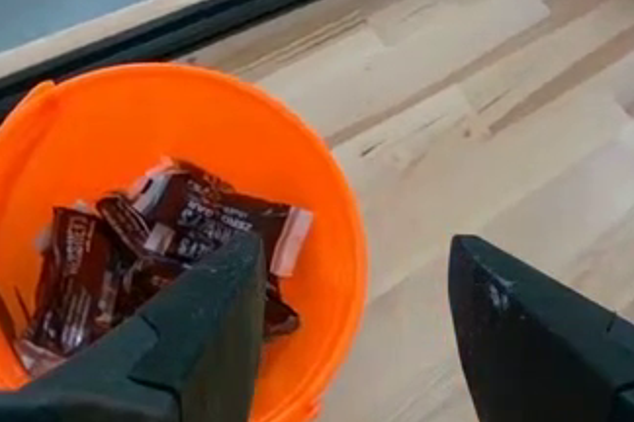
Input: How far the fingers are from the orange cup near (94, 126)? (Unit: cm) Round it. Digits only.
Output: 19
